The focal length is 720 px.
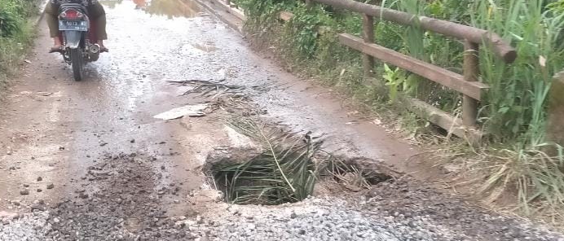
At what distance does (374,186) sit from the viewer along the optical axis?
4.99 metres

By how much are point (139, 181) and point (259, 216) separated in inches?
42.2

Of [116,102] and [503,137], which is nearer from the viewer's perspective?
[503,137]

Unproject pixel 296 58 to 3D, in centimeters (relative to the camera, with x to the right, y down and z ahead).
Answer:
(17, -76, 870)

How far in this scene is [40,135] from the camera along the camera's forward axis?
20.3 ft

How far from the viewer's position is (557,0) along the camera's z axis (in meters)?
6.10

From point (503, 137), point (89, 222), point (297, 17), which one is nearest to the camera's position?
point (89, 222)

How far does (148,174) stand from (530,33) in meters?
2.89

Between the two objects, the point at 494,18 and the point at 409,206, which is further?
the point at 494,18

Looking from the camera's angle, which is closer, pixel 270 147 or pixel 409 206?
pixel 409 206

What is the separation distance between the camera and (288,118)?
6.57 meters

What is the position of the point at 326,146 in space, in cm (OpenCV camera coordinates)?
(36, 21, 578)

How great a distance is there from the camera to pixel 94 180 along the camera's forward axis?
5.06 meters

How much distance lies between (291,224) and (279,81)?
403 cm

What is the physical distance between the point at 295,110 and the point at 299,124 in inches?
19.3

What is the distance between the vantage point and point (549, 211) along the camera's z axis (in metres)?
4.37

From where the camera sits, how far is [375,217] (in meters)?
4.38

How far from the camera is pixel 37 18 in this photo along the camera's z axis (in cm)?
1328

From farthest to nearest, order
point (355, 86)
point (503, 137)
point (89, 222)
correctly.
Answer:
1. point (355, 86)
2. point (503, 137)
3. point (89, 222)

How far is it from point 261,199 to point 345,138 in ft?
3.15

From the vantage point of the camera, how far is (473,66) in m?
5.34

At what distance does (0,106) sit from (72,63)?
1.27 meters

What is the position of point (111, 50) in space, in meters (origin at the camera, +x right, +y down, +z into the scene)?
(-2.39, -0.98, 10.10)
